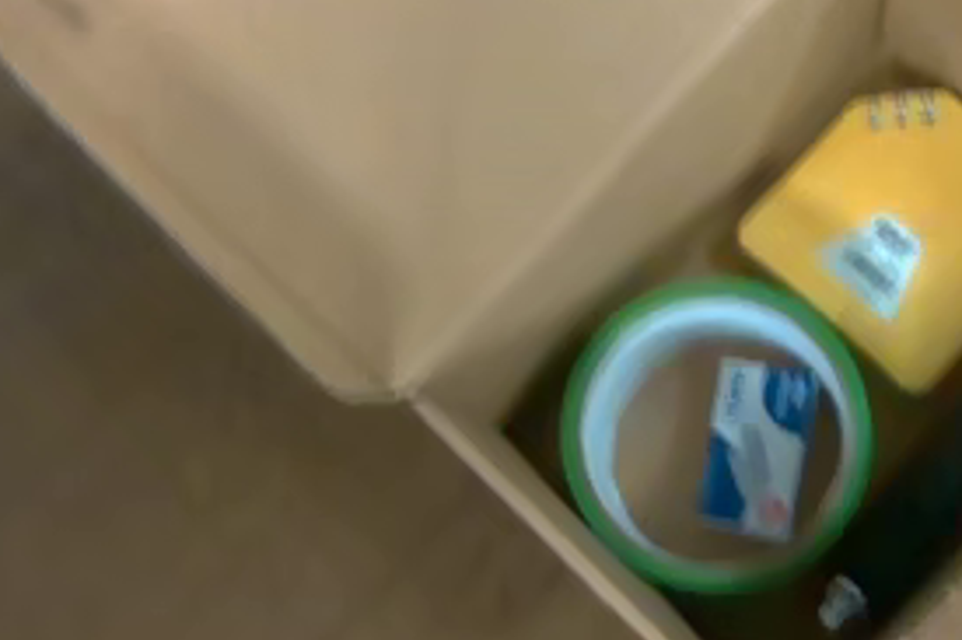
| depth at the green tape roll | 34.0 centimetres. |
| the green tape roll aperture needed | 8.8 centimetres. |
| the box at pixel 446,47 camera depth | 29.3 centimetres. |
